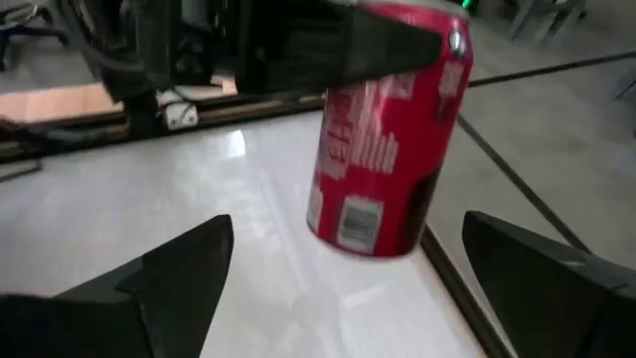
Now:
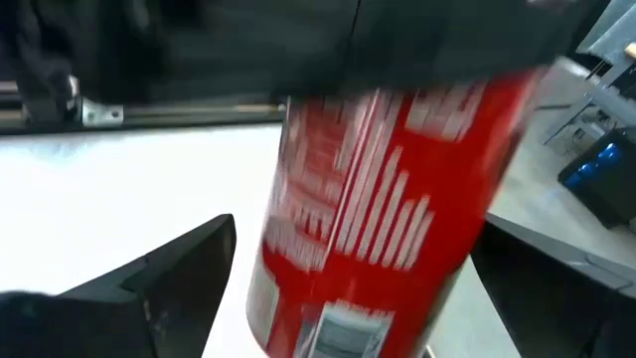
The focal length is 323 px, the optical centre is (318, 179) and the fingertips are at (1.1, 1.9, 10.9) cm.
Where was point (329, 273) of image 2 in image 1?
[348, 179]
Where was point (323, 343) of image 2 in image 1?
[346, 221]
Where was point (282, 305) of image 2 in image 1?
[324, 202]
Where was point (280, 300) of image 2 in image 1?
[323, 200]
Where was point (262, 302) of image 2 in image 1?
[315, 205]
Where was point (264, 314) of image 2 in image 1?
[316, 211]
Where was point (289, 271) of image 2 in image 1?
[328, 182]
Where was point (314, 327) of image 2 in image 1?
[341, 212]
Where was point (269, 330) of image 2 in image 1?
[318, 219]
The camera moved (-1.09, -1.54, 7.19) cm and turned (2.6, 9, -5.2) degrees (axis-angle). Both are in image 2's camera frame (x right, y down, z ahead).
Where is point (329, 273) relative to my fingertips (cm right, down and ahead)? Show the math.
Match in image 1: (348, 179)
Lens distortion: small
Corrected for the turn = (348, 179) rotated by (-2.6, -9, 5.2) degrees = (296, 194)
Shift in y = 194 - 273 = -79 px
Pixels from centre = 194 - 179 = 15 px
Depth = (focal length × move down - pixels from centre × move ahead) / shift = (323 × (-1.54) - 15 × 7.19) / (-79) = (-497.42 - 107.85) / (-79) = -605.27 / (-79) = 7.7 cm
Right of the camera = (x - centre x) × depth / focal length = (329 - 318) × 7.7 / 323 = 0.3 cm
Down from the camera = (y - centre y) × depth / focal length = (273 - 179) × 7.7 / 323 = 2.2 cm
From the fingertips = (right, down, depth) - fingertips = (0.3, 2.2, 7.7) - (1.1, 1.9, 10.9) = (-0.8, 0.3, -3.2) cm
Between the fingers? maybe
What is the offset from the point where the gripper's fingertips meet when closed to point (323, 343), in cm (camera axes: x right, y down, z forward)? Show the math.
Match in image 1: (346, 221)
Lens distortion: small
Corrected for the turn = (346, 221) rotated by (-2.6, -9, 5.2) degrees = (291, 236)
Shift in y = 236 - 343 = -107 px
Pixels from centre = 236 - 179 = 57 px
Depth = (focal length × move down - pixels from centre × move ahead) / shift = (323 × (-1.54) - 57 × 7.19) / (-107) = (-497.42 - 409.83) / (-107) = -907.25 / (-107) = 8.5 cm
Right of the camera = (x - centre x) × depth / focal length = (323 - 318) × 8.5 / 323 = 0.1 cm
Down from the camera = (y - centre y) × depth / focal length = (343 - 179) × 8.5 / 323 = 4.3 cm
From the fingertips = (right, down, depth) - fingertips = (0.1, 4.3, 8.5) - (1.1, 1.9, 10.9) = (-1.0, 2.4, -2.4) cm
Between the fingers? maybe
